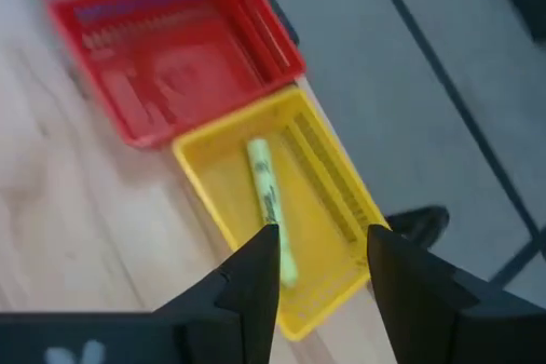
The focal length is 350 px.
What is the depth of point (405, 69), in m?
1.64
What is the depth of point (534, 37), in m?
2.14
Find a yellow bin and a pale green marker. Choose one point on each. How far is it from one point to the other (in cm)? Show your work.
Yellow bin: pixel (330, 211), depth ~ 30.7 cm
Pale green marker: pixel (257, 147), depth ~ 29.3 cm
Offset across the image ~ 8.3 cm
Depth offset = 30.7 - 29.3 = 1.4 cm
Straight-line distance = sqrt(offset across the image**2 + depth offset**2) = sqrt(8.3**2 + 1.4**2) = 8.4 cm
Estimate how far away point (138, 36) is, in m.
0.29
